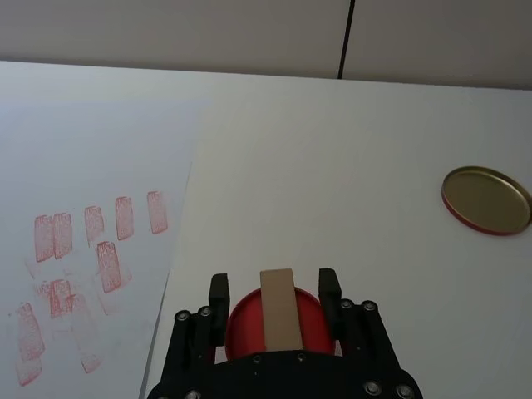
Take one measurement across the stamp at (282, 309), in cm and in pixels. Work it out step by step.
True span ≈ 1.6 cm
Endpoints: (263, 311), (297, 308)
Span in pixels = √((297 − 263)² + (311 − 308)²) = 34 px
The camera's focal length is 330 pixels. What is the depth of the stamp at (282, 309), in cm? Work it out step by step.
Depth = focal length × true span ÷ span in pixels = 330 × 1.6 ÷ 34 = 15.5 cm
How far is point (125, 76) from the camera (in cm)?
36.5
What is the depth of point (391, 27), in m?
0.323
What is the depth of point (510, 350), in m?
0.190
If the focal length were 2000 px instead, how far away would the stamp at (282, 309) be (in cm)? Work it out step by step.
Depth = focal length × true span ÷ span in pixels = 2000 × 1.6 ÷ 34 = 94.1 cm
